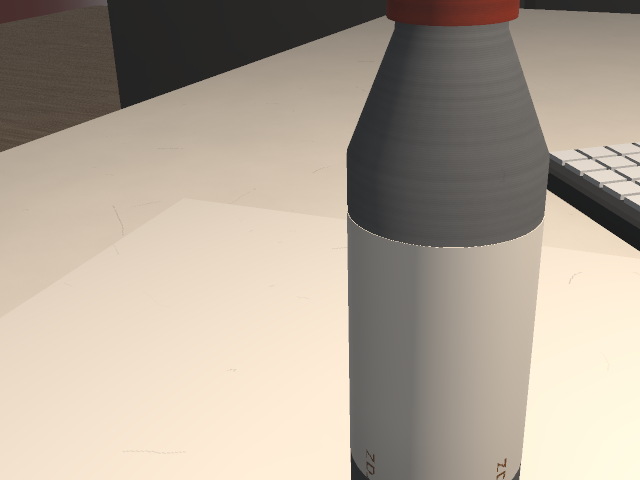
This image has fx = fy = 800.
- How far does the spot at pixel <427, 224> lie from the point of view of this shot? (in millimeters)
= 180
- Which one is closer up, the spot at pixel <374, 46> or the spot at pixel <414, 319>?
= spot at pixel <414, 319>
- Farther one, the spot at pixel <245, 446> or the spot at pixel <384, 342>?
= spot at pixel <245, 446>
